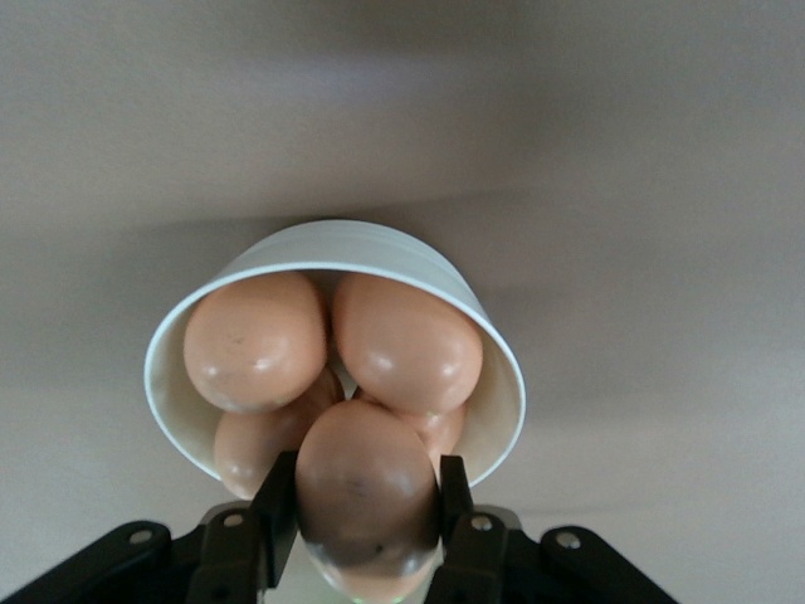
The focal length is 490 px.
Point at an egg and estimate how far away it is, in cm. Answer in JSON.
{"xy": [366, 495], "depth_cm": 12.6}
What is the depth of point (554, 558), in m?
0.102
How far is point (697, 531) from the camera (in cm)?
28.7
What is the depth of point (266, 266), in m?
0.121
